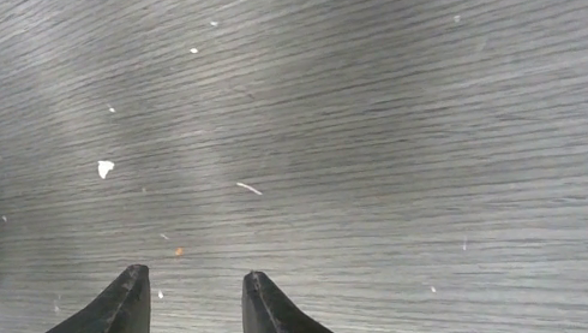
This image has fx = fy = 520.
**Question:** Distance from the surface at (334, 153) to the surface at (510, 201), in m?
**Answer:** approximately 0.052 metres

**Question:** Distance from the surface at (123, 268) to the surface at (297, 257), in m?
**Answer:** approximately 0.088 metres

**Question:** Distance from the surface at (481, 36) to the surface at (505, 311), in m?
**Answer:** approximately 0.085 metres

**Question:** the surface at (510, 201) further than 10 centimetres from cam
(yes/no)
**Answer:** yes

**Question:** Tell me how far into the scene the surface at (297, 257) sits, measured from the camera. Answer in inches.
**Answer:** approximately 7.5 inches

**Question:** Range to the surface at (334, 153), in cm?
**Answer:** approximately 17.1 centimetres

